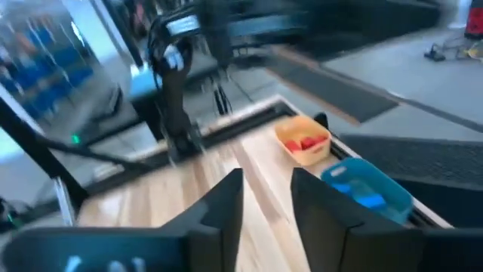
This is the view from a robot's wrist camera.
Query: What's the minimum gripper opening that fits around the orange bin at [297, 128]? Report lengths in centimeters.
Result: 12 cm
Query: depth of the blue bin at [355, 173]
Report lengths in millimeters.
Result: 524 mm
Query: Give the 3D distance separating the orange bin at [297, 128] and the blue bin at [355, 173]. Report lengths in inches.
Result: 9 in
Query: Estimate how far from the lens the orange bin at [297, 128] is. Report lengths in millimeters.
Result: 725 mm
